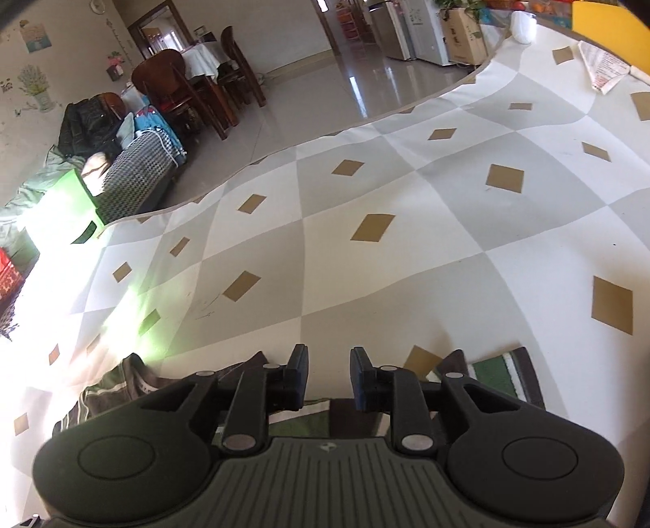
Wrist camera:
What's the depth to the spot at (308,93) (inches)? 78.7 in
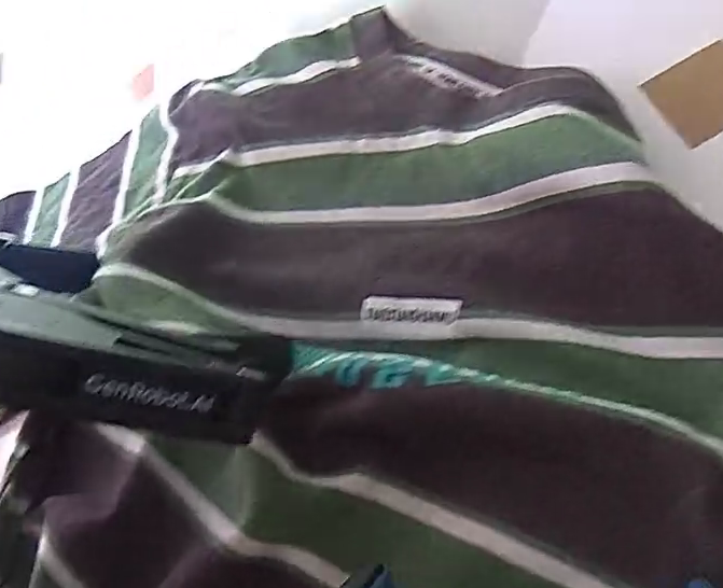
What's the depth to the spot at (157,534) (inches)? 9.3 in
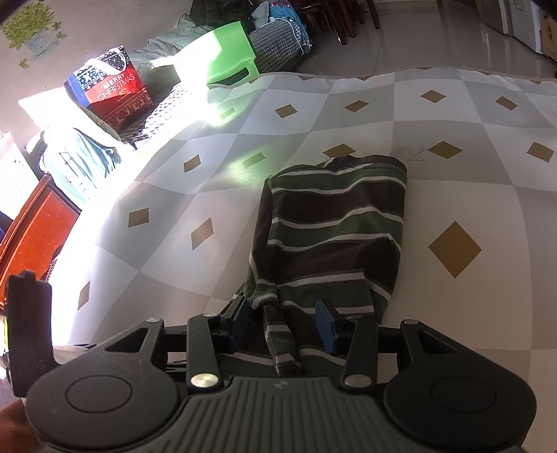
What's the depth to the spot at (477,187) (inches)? 9.2 in
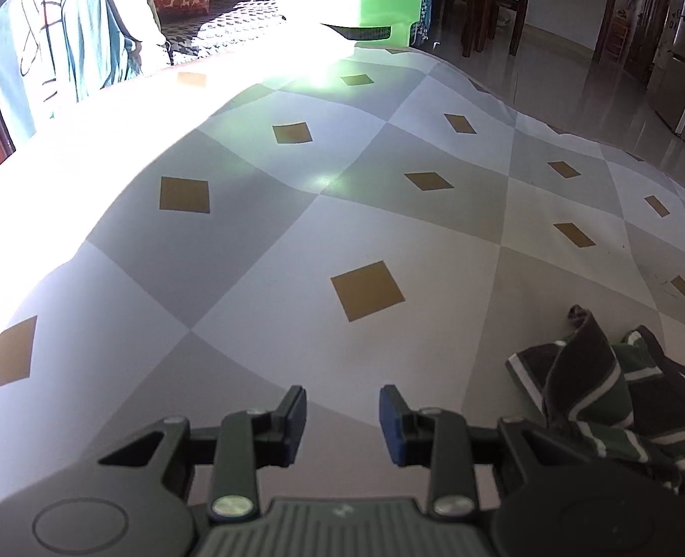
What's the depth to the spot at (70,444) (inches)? 5.5 in
